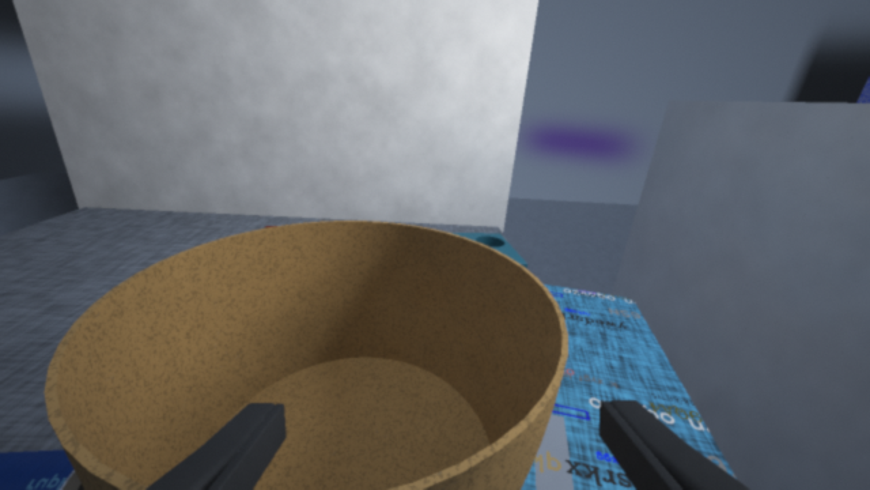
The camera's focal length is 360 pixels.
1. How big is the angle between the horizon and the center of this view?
22 degrees
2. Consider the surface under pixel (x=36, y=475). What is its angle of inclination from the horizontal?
2 degrees
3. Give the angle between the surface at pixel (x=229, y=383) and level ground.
79 degrees
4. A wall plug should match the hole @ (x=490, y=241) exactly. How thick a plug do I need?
4.0 cm
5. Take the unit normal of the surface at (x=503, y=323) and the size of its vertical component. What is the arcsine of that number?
5 degrees
